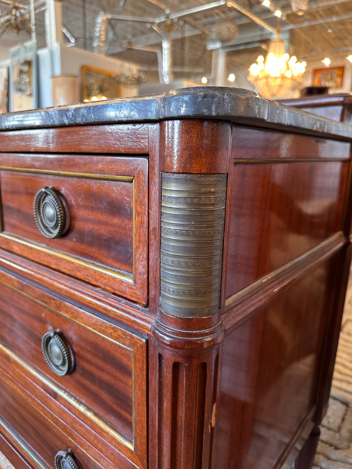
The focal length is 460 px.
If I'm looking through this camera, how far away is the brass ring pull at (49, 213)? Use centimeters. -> I'd say 52.1cm.
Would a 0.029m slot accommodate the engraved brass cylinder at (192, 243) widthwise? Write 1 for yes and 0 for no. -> 0
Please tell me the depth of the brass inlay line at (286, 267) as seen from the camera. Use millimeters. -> Its depth is about 558mm.
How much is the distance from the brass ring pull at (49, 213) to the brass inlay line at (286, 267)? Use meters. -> About 0.284m.
